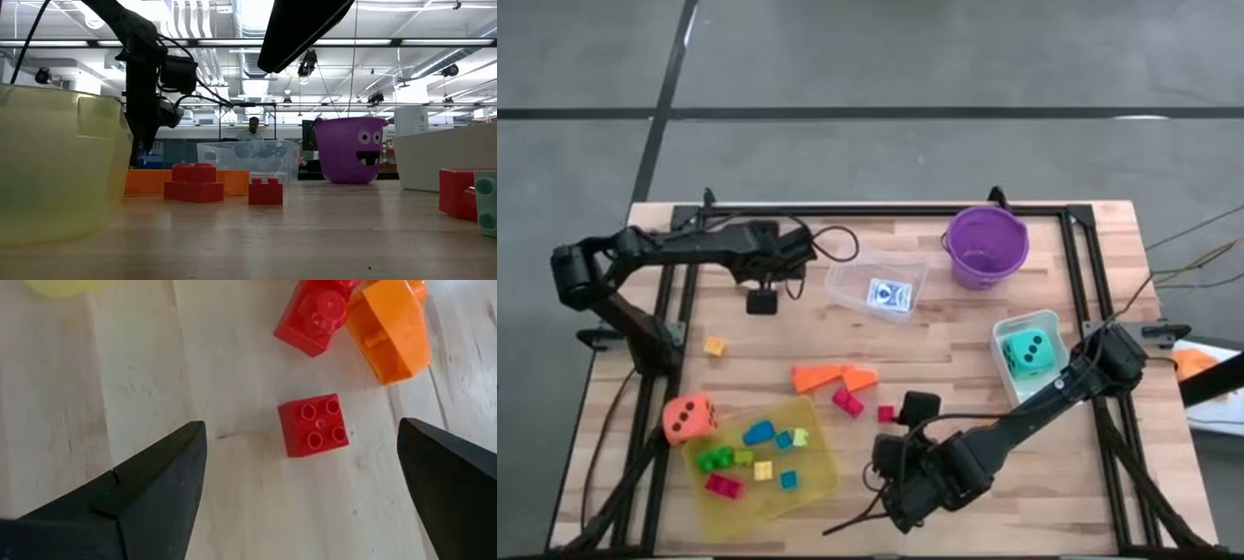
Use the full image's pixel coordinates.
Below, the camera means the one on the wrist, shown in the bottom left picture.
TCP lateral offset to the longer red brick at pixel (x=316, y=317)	1.3 cm right
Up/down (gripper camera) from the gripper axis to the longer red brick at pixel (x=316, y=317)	Up
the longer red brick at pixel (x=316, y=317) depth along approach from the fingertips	11.5 cm
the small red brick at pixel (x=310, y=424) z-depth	21.3 cm
